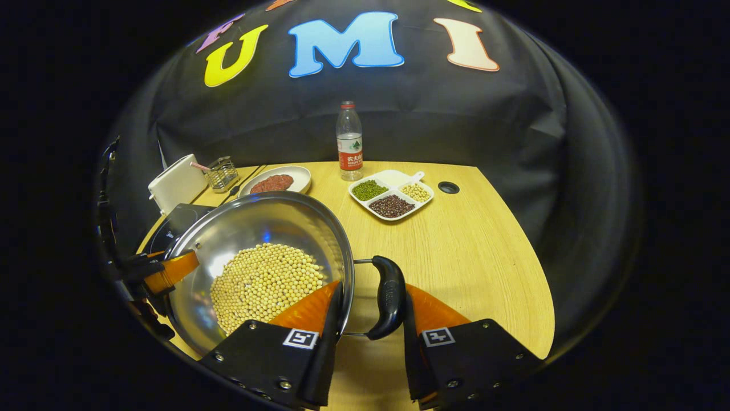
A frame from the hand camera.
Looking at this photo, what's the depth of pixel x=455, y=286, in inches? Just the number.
8.5
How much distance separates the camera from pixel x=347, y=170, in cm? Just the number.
44.6
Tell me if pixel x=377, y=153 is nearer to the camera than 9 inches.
no
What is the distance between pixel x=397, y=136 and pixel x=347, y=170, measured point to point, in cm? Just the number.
19.6
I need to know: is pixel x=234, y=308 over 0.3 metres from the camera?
no
